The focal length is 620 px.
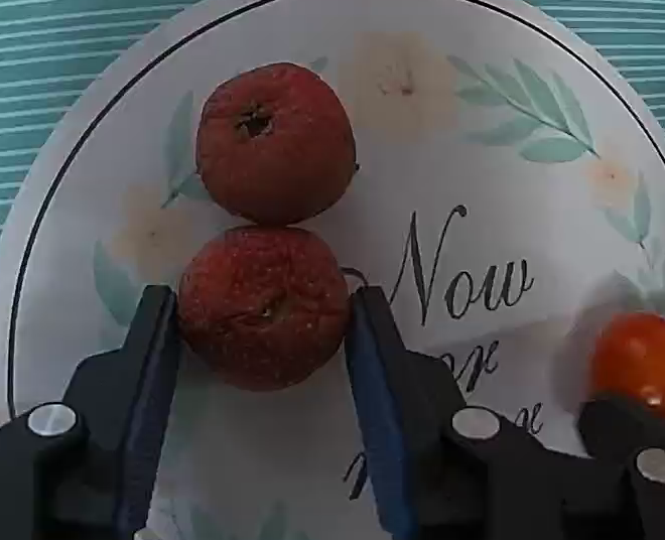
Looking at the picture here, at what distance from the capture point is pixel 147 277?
0.424 feet

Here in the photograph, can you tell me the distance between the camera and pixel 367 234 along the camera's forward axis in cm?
14.2

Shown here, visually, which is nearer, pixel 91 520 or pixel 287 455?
pixel 91 520

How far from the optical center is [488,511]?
7.1 cm

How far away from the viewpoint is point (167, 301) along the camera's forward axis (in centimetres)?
11.4

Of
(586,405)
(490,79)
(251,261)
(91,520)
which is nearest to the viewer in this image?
(91,520)

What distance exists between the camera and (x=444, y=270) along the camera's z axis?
5.79 inches

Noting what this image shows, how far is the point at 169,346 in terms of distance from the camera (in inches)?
4.33

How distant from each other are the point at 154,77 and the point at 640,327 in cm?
12.8

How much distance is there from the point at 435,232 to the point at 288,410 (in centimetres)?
5.4

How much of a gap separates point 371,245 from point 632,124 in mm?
93

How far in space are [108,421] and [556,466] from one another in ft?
0.21

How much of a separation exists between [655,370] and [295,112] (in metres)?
0.10

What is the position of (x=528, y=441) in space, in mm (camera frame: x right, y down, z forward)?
(28, 25, 82)

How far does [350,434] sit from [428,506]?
0.201 ft

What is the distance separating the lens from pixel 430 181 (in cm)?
14.8

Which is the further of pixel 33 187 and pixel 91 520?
pixel 33 187

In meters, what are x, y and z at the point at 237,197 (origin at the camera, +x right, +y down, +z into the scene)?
(-0.018, -0.013, 0.115)

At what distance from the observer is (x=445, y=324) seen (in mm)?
146

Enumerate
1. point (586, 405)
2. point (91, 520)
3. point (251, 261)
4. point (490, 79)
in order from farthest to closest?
point (490, 79)
point (586, 405)
point (251, 261)
point (91, 520)

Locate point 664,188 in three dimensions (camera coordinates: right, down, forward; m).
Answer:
(0.102, -0.020, 0.169)

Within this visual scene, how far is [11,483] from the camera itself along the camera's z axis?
68 mm
